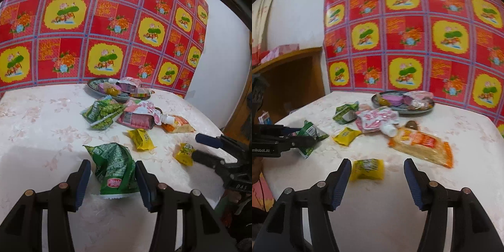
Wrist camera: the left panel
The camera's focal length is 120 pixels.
What is the depth value of the pale floral tablecloth at (25, 139)? Measure in millimeters. -> Depth: 119 mm.
Camera-to-yellow candy packet at (141, 140) range? Measure in millimeters. -> 161 mm or so.
Depth of the surface at (103, 161) from the viewer? Measure in millimeters. -> Maybe 103 mm.
distance from the surface at (178, 113) to the crumpled green foil snack bag at (115, 171)? Measure in millimeters. -> approx 285 mm
how about the surface at (178, 113), is it farther than 100 mm from the camera
Return a boolean. -> true
Can you tell how far the surface at (100, 34) is from the camera? Measure in millimeters. -> 269 mm or so.
